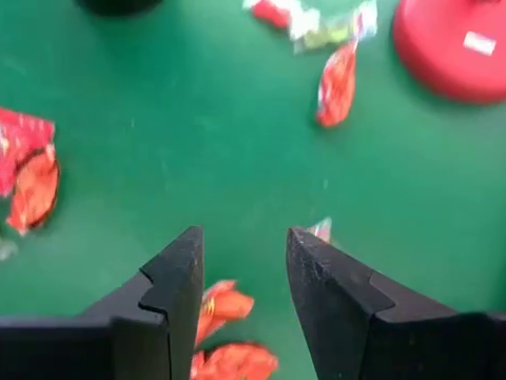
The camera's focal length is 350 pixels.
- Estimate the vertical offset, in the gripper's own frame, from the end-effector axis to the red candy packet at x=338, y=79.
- Up 3.9 cm.
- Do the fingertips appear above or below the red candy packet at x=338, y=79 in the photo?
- Below.
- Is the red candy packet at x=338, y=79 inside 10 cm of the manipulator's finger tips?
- No.
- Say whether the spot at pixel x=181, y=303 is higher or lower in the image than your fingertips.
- Lower.
